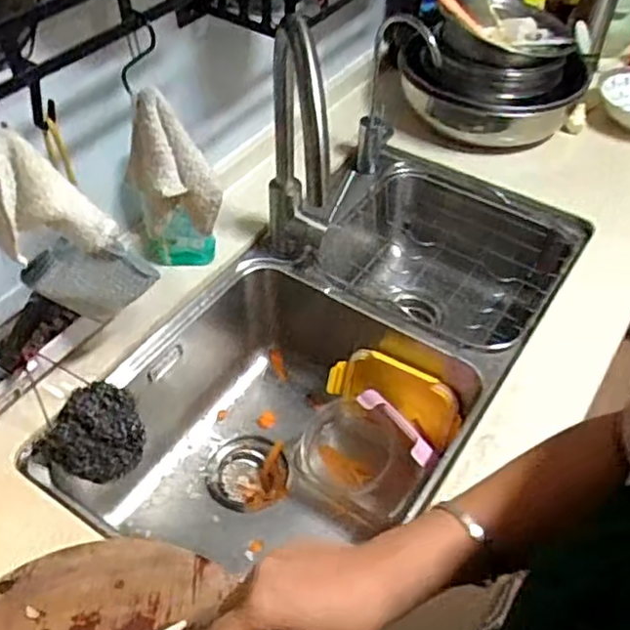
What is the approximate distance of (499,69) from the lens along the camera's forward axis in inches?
38.31

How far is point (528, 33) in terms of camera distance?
101.4cm

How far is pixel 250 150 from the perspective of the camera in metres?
0.95

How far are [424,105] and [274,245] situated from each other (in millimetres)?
335

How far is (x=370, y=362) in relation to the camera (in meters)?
0.89

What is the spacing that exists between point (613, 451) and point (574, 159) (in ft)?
2.27

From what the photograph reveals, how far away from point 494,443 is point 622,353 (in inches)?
8.81

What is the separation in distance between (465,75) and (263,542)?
716mm

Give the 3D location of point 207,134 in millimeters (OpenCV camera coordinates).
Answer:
(-147, -247, 912)

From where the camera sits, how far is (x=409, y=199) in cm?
104.8

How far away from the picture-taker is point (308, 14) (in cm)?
77.1

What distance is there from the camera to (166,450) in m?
0.92

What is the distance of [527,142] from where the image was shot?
3.359 ft

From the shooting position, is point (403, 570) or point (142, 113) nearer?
point (403, 570)

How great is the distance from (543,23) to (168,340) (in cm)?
74.5

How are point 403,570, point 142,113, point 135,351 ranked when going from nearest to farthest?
point 403,570 < point 142,113 < point 135,351

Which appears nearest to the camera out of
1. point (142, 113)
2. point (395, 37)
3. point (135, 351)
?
point (142, 113)

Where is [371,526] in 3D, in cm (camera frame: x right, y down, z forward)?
(7.3, 27.2, 85.8)

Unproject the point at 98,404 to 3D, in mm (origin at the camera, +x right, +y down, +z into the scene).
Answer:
(-232, 96, 715)

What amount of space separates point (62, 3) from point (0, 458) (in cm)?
47.4

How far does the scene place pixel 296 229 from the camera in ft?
2.89

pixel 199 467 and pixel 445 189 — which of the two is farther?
pixel 445 189

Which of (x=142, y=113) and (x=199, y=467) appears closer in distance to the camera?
(x=142, y=113)
